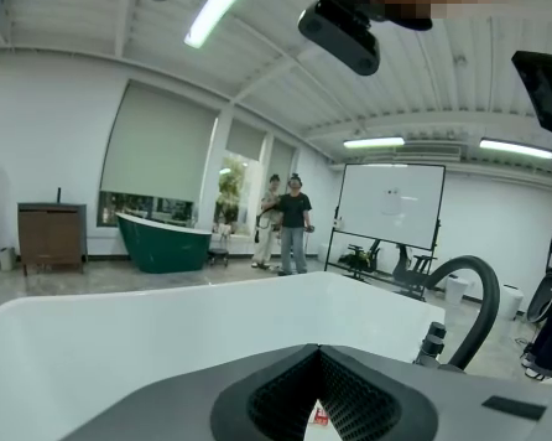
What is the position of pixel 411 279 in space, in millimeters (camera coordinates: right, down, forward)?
(1785, 742, 1967)

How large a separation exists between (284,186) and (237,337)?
371.3cm

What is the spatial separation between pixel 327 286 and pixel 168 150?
3042mm

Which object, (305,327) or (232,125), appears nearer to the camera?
(305,327)

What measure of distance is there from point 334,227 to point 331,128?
2.222 m

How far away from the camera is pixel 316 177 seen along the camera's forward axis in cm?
454.5

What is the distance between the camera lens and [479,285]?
207.5 centimetres

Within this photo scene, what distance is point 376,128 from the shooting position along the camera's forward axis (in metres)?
2.706

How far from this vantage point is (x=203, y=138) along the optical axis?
3087 millimetres

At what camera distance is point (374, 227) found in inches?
74.05

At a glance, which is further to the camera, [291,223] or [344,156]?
[344,156]

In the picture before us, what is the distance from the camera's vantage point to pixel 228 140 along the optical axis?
330.0 cm

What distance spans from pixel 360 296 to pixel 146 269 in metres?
2.362

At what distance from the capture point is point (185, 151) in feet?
9.683

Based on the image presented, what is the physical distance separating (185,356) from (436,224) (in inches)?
82.49

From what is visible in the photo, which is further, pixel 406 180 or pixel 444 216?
pixel 444 216

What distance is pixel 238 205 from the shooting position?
369.4 centimetres

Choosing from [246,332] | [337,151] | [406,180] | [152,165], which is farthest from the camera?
[337,151]

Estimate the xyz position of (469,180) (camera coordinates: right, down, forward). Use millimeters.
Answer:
(3701, -1005, 2500)

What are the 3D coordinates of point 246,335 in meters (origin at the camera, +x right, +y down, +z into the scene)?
(-0.137, 0.463, 0.687)

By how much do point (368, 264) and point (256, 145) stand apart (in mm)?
2964

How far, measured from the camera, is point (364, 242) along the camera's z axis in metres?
3.191

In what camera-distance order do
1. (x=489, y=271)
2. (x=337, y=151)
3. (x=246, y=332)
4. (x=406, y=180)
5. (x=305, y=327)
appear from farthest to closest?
(x=337, y=151)
(x=406, y=180)
(x=305, y=327)
(x=246, y=332)
(x=489, y=271)
